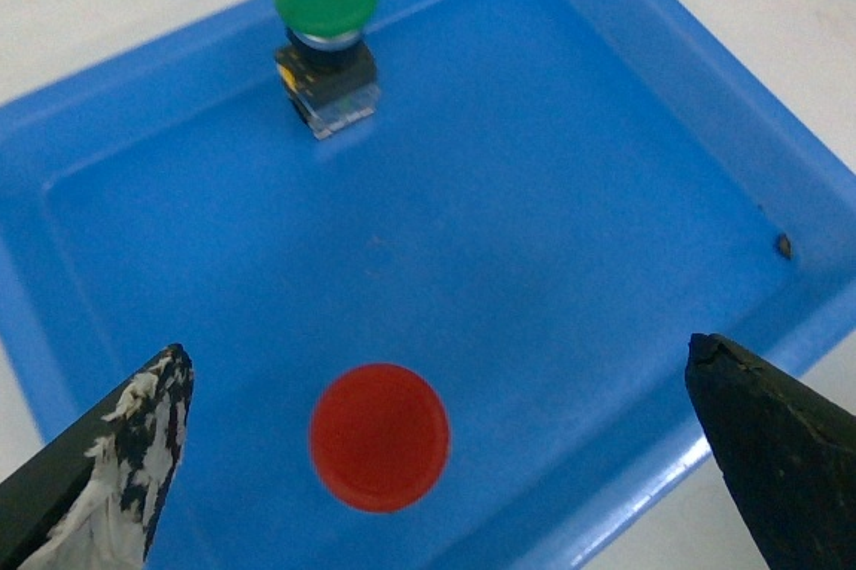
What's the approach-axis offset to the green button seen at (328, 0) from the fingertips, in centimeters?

Around 15.3 cm forward.

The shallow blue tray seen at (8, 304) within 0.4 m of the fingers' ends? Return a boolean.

True

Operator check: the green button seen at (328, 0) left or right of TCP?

Confirmed: left.

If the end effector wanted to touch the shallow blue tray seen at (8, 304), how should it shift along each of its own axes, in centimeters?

Move 14.3 cm left, 5.9 cm down and 9.4 cm forward.

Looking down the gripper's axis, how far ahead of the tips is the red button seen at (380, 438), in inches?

That'd be 1.4 in.

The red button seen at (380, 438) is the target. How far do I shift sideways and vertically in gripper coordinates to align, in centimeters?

The in-plane displacement from the gripper axis to the red button seen at (380, 438) amounts to 1.2 cm left and 5.9 cm down.

